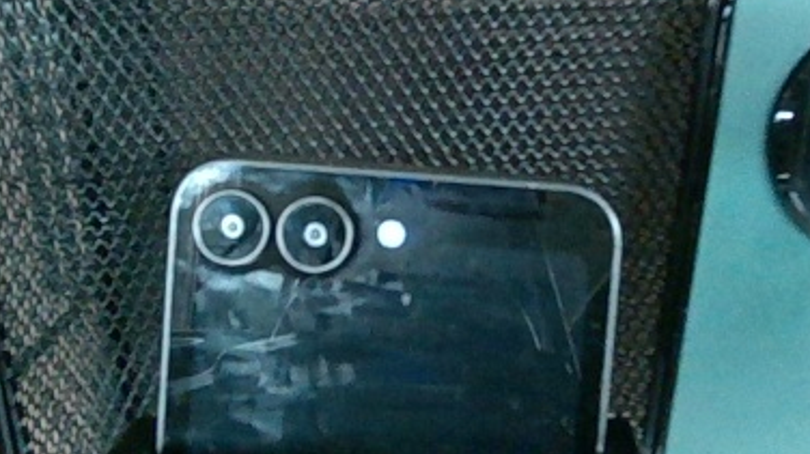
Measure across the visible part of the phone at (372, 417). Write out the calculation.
Actual size ≈ 7.2 cm
Edge pixels: (161, 405), (601, 432)
Apparent size = sqrt((601 - 161)^2 + (432 - 405)^2) = 441 px
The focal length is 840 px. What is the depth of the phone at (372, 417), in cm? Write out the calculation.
Depth = focal length * actual size / apparent size = 840 * 7.2 / 441 = 13.7 cm
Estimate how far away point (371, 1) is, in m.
0.28
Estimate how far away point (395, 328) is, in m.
0.13
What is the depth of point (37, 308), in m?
0.19
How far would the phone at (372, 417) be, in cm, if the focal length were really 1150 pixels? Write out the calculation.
Depth = focal length * actual size / apparent size = 1150 * 7.2 / 441 = 18.8 cm
